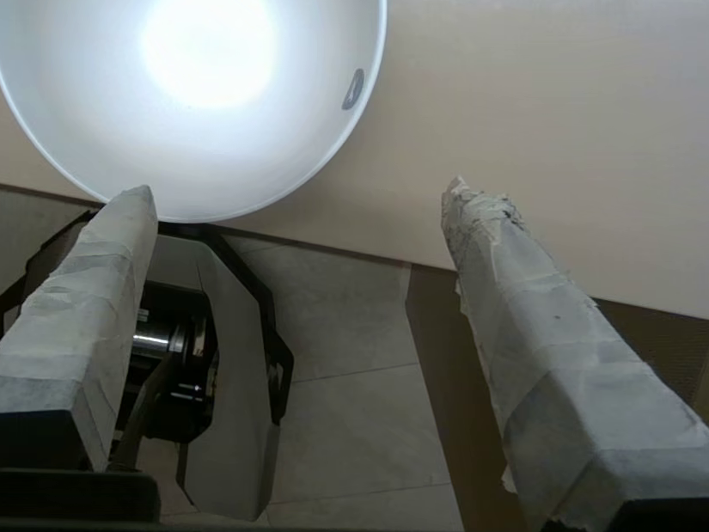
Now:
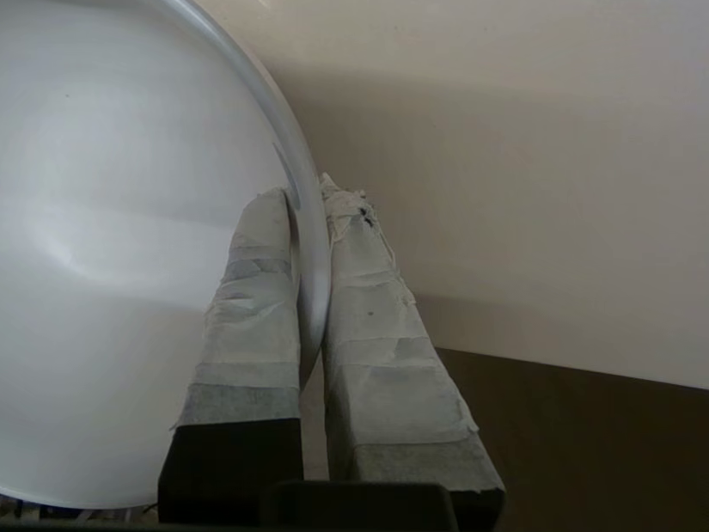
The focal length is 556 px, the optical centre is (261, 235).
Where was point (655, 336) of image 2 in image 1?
[562, 251]
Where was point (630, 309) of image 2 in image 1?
[543, 229]
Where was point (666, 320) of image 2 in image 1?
[569, 238]
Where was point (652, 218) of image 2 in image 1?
[554, 159]
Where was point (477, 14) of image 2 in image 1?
[430, 10]
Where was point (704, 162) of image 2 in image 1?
[587, 118]
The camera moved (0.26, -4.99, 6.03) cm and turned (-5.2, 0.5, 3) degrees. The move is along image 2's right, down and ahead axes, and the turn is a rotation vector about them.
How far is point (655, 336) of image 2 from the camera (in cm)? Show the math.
Same point in image 1: (562, 251)
Lens distortion: small
With the camera's turn undone = (562, 251) rotated by (5.2, -0.5, -3) degrees = (556, 185)
Disparity in y = 185 − 336 = -151 px
Pixels from centre = 185 − 235 = -50 px
Depth = (focal length × move down − pixels from centre × move ahead) / disparity = (556 × (-4.99) − (-50) × 6.03) / (-151) = (-2774.44 − (-301.5)) / (-151) = -2472.94 / (-151) = 16.4 cm
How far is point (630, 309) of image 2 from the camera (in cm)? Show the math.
Same point in image 1: (543, 229)
Lens distortion: small
With the camera's turn undone = (543, 229) rotated by (5.2, -0.5, -3) degrees = (537, 164)
Disparity in y = 164 − 309 = -145 px
Pixels from centre = 164 − 235 = -71 px
Depth = (focal length × move down − pixels from centre × move ahead) / disparity = (556 × (-4.99) − (-71) × 6.03) / (-145) = (-2774.44 − (-428.13)) / (-145) = -2346.31 / (-145) = 16.2 cm
